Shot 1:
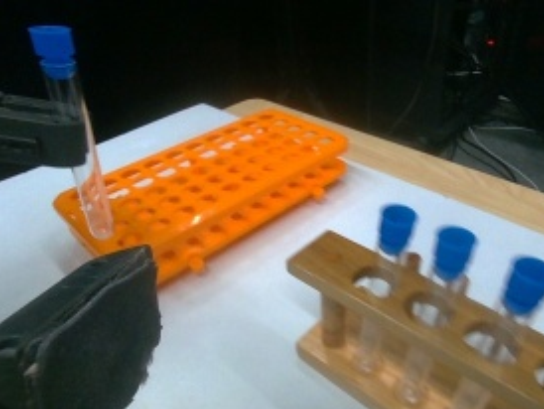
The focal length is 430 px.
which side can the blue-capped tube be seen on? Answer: Left
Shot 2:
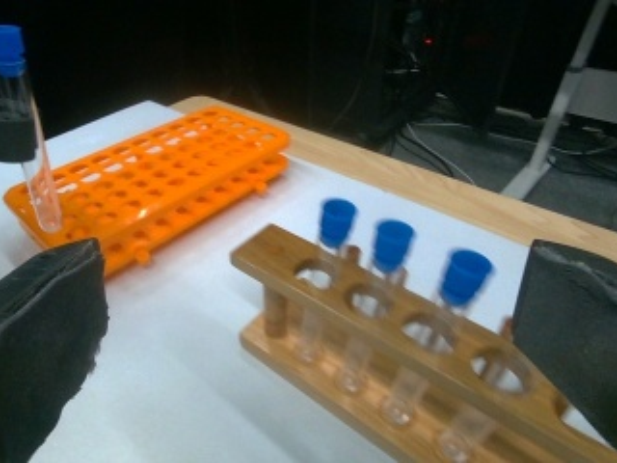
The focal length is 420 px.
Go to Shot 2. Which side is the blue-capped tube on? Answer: Left
